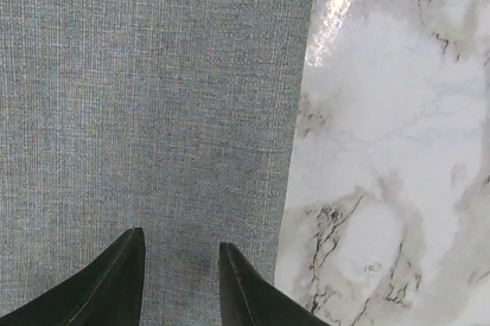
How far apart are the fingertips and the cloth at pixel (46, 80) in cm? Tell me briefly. Around 7.6 cm to the cloth at pixel (46, 80).
